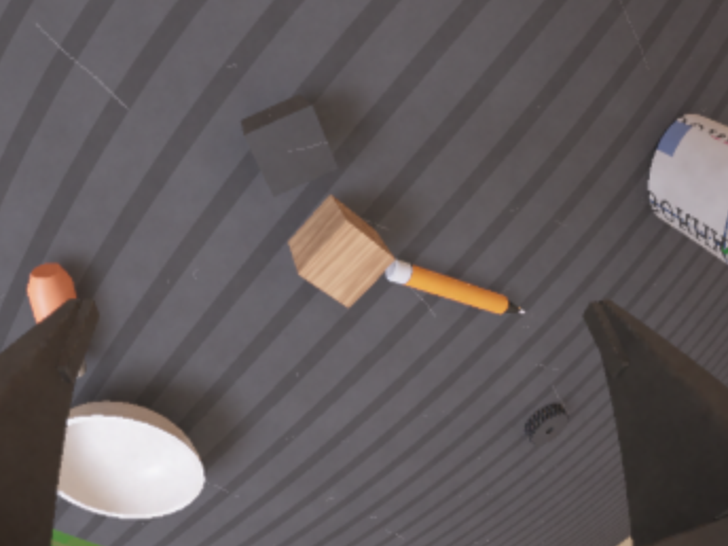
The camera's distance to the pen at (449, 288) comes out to 0.22 metres.
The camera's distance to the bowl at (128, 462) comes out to 0.23 metres.
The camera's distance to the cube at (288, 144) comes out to 0.15 metres.
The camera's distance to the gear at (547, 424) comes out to 0.31 metres.
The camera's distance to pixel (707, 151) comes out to 0.19 metres.
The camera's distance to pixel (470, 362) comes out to 0.27 metres.
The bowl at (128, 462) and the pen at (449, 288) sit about 0.20 metres from each other.
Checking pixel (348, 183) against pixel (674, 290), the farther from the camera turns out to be pixel (674, 290).
